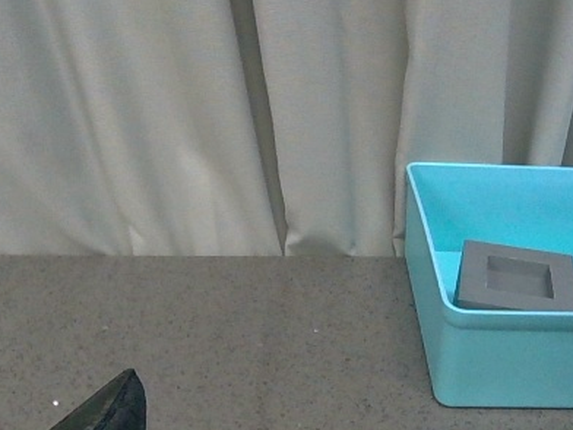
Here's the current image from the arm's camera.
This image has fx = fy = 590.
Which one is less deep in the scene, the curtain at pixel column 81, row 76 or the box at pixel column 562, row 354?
The box

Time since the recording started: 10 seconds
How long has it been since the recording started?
It has been 10 seconds since the recording started.

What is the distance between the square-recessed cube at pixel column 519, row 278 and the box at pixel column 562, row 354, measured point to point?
Approx. 8.4 centimeters

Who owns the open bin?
Can't tell from the photo.

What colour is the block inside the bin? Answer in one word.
Gray

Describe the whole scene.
An open turquoise bin stands on the right of a speckled surface, with a block that has a square recess inside it. Pale curtains hang across the background, and a dark pointed shape shows at the bottom left edge.

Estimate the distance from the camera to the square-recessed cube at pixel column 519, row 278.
Approx. 45.9 centimeters

